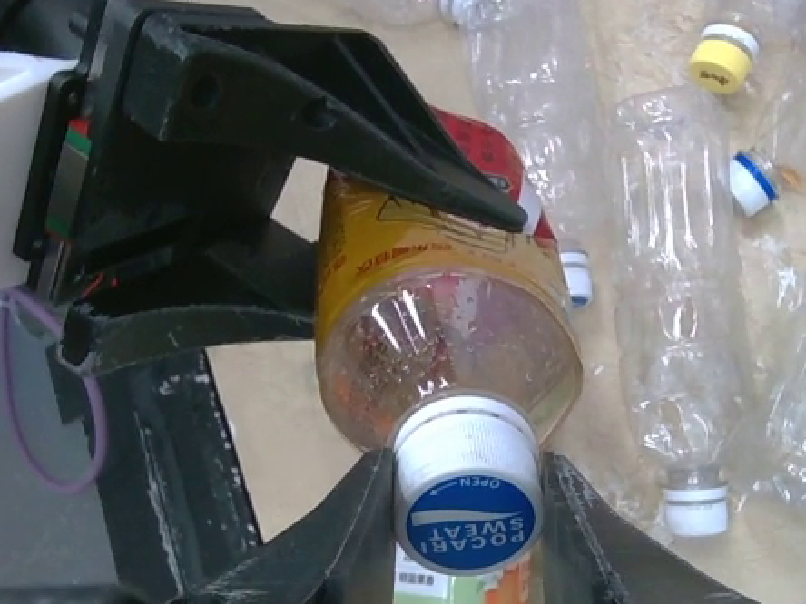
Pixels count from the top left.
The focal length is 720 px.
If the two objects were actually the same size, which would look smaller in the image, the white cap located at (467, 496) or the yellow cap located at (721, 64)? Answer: the yellow cap
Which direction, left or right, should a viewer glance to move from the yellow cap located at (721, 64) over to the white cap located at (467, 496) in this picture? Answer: left
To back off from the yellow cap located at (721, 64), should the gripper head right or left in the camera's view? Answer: left
